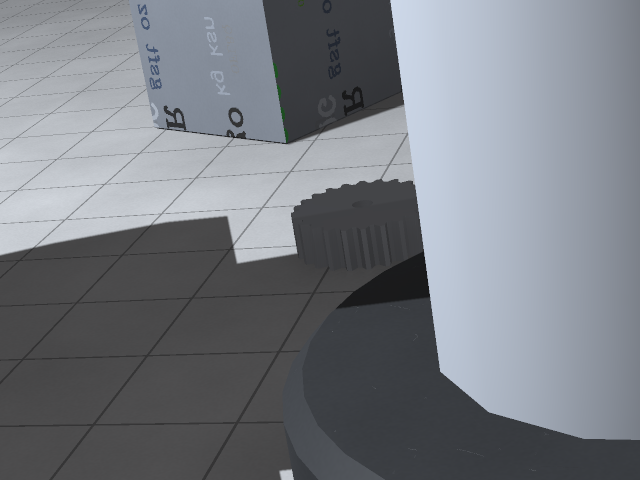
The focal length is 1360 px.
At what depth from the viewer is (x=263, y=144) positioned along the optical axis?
48.1cm

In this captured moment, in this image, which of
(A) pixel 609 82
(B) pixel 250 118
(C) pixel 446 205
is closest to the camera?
(A) pixel 609 82

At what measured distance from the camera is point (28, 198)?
46.3cm

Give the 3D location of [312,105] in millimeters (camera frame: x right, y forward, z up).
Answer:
(-3, 483, 48)

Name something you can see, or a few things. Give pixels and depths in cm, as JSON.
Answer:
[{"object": "gear", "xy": [359, 225], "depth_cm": 35.6}]

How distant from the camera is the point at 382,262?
357 millimetres

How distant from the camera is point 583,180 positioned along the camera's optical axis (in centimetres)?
17.8

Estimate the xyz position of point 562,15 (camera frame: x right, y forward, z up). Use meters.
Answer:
(0.030, 0.170, 0.028)

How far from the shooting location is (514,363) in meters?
0.196

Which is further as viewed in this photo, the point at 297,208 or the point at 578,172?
the point at 297,208

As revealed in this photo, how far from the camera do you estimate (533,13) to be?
17.2cm

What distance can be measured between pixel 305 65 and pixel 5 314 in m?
0.159

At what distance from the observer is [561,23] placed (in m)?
0.171

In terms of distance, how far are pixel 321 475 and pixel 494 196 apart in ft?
0.161

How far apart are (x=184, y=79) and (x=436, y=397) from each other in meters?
0.310

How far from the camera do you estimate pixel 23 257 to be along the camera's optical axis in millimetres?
407

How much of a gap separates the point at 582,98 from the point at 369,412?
63 mm

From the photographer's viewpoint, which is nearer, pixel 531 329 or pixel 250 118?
pixel 531 329
